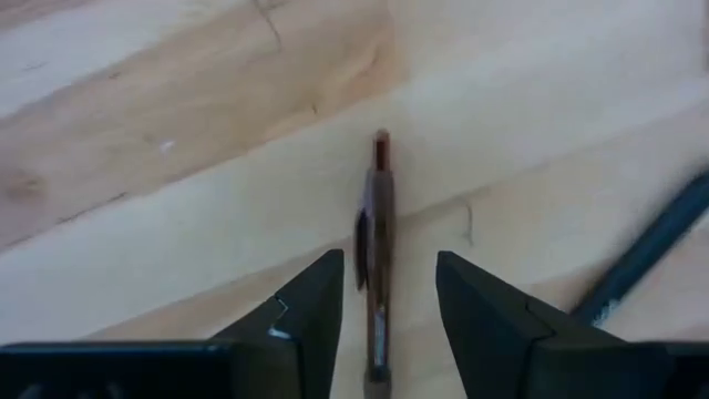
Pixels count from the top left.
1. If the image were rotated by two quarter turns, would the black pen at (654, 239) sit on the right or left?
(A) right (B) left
(B) left
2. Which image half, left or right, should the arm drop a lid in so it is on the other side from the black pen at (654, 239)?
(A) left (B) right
(A) left
